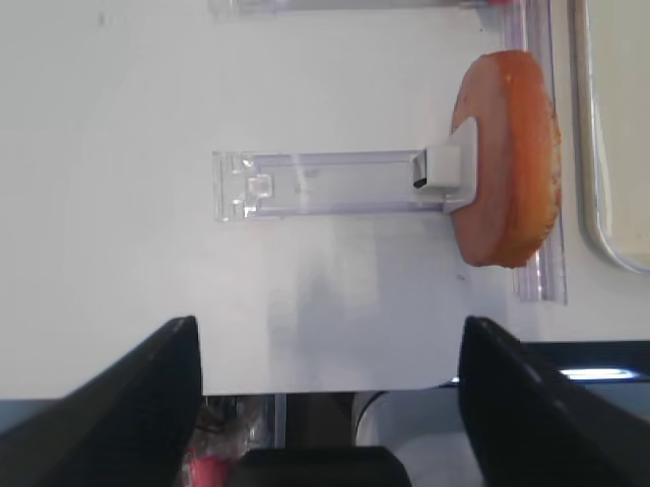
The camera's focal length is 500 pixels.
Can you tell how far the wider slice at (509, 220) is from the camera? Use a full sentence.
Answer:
From the lens, the wider slice is about 0.185 m away.
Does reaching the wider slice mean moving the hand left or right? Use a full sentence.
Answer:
To line up with the wider slice, the gripper must shift right.
